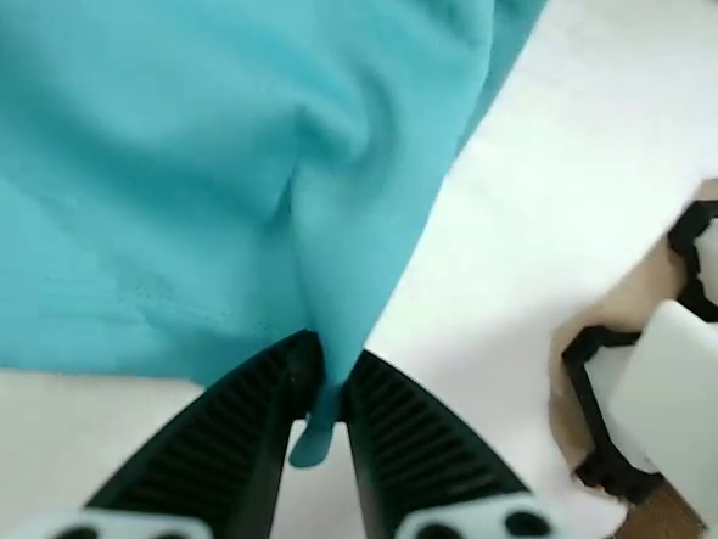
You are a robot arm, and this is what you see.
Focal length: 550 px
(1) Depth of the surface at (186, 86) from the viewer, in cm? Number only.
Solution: 12.8
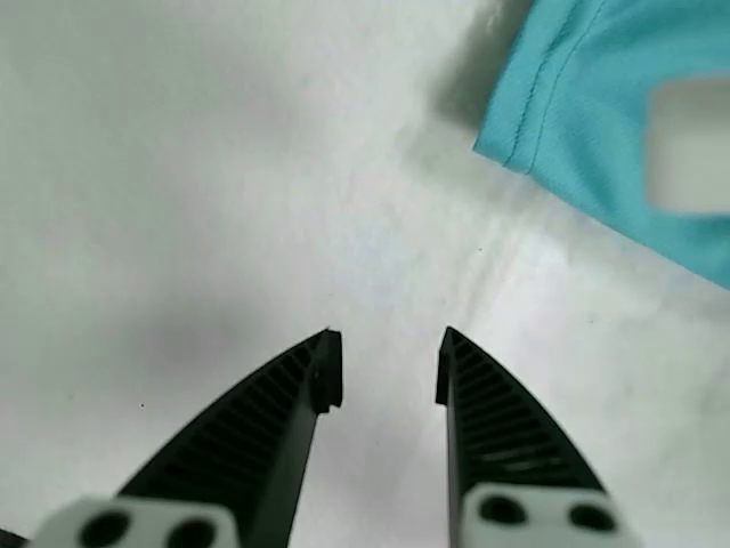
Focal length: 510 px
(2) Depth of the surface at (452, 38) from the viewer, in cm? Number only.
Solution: 17.7
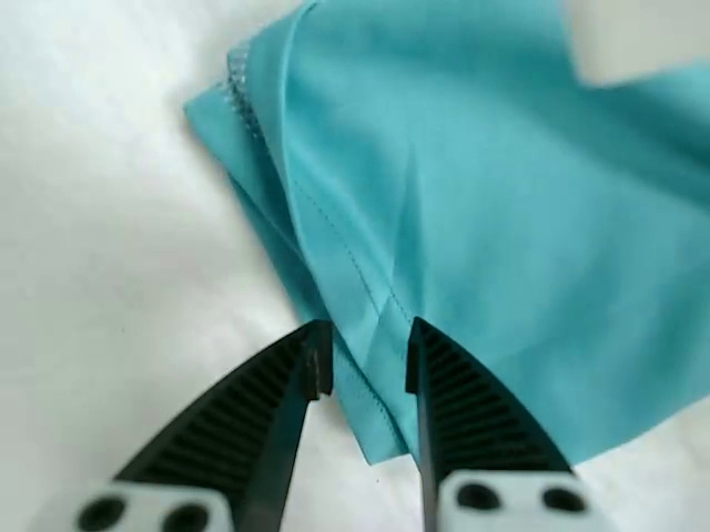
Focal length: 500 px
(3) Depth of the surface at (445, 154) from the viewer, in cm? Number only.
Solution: 13.9
